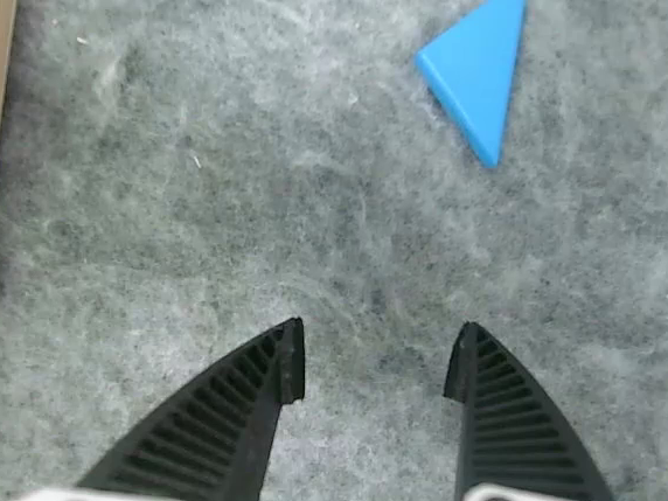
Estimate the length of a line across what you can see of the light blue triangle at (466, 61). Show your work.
Physical span ≈ 2.5 cm
Opposite edges: (416, 53), (514, 70)
Apparent span = √((514 - 416)² + (70 - 53)²) = 99 px
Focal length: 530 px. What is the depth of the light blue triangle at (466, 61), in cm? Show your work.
Distance from the camera = focal length × physical span / apparent span = 530 × 2.5 / 99 = 13.4 cm
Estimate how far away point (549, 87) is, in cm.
14.0
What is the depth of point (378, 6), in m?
0.135
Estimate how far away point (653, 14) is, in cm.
14.0
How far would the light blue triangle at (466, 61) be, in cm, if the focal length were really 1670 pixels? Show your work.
Distance from the camera = focal length × physical span / apparent span = 1670 × 2.5 / 99 = 42.2 cm
